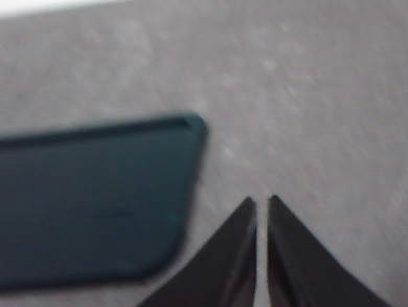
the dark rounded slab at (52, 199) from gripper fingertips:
274 mm
